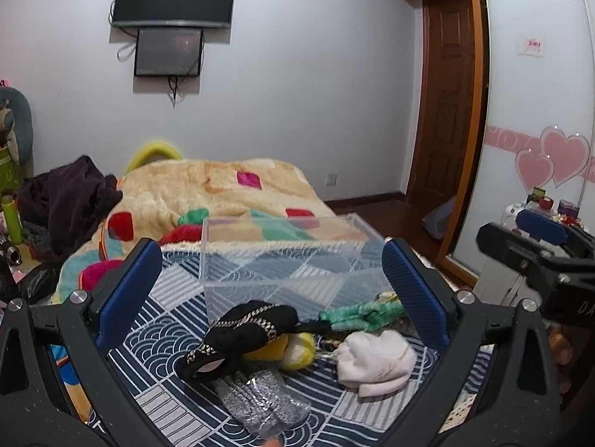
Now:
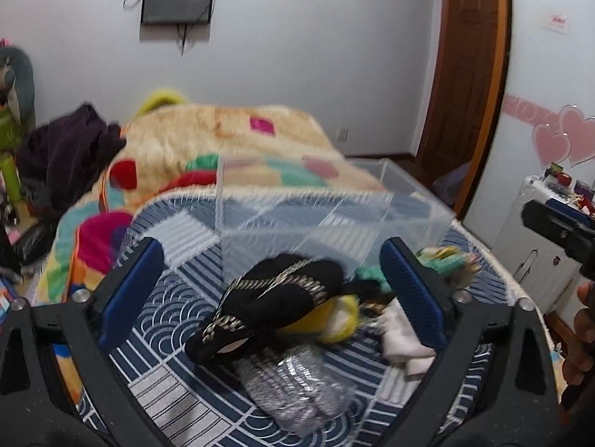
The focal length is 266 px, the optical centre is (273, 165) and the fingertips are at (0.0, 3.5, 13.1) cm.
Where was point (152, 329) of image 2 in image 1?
[150, 357]
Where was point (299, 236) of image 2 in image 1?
[272, 286]
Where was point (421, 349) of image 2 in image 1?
[370, 376]
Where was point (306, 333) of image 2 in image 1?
[267, 361]
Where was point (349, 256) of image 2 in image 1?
[316, 301]
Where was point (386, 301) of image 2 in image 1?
[342, 338]
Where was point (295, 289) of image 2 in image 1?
[254, 327]
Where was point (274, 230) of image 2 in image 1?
[252, 281]
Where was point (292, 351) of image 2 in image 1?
[257, 374]
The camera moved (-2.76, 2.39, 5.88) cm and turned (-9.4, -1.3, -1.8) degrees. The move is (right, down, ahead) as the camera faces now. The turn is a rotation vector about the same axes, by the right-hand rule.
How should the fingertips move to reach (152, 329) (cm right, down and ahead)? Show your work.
Match in image 1: (150, 357)
Lens distortion: too large to triangulate
Depth by eye: about 17.3 cm
Right of the camera: about -10.0 cm
Down from the camera: about 13.6 cm
Offset = (right, down, depth) - fingertips = (-10.0, 13.6, 17.3) - (0.0, 3.5, 13.1) = (-10.0, 10.1, 4.2) cm
Between the fingers? no
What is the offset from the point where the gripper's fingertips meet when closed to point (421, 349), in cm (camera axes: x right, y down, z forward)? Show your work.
Match in image 1: (370, 376)
Lens distortion: too large to triangulate
Depth by eye: about 14.5 cm
Right of the camera: about 11.4 cm
Down from the camera: about 14.2 cm
Offset = (right, down, depth) - fingertips = (11.4, 14.2, 14.5) - (0.0, 3.5, 13.1) = (11.4, 10.7, 1.4) cm
Between the fingers? no
